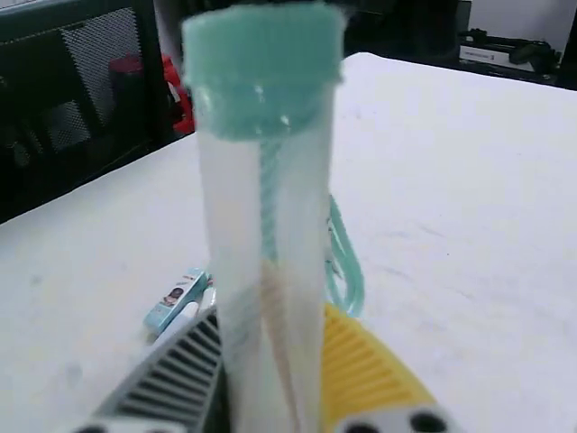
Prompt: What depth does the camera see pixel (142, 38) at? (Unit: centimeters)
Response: about 59.6 centimeters

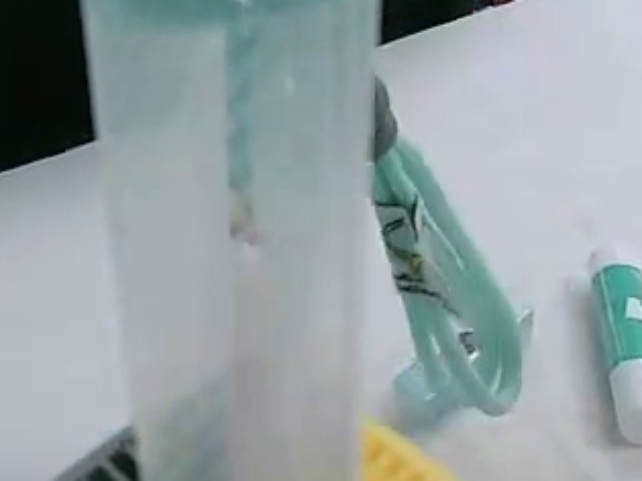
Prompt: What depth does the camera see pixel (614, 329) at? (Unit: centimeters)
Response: about 33.7 centimeters

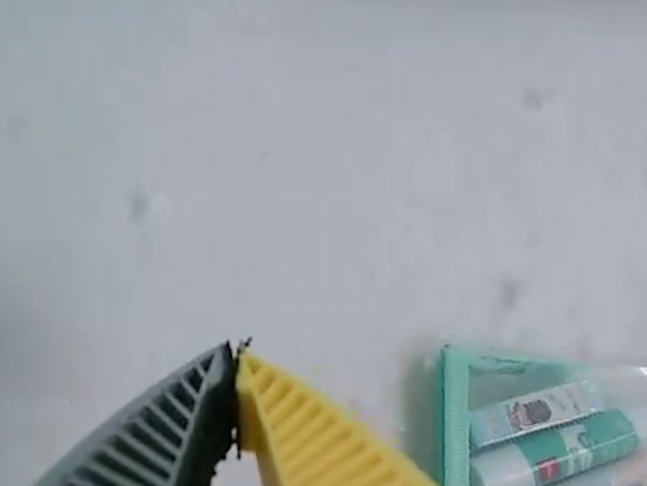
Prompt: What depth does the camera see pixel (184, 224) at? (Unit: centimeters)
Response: about 32.0 centimeters

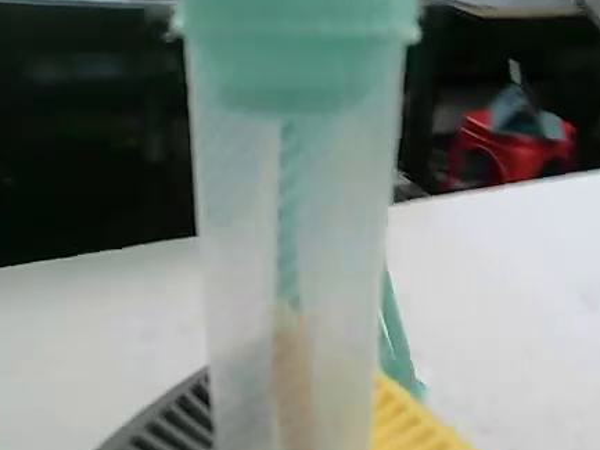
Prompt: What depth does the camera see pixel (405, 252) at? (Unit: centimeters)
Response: about 52.8 centimeters

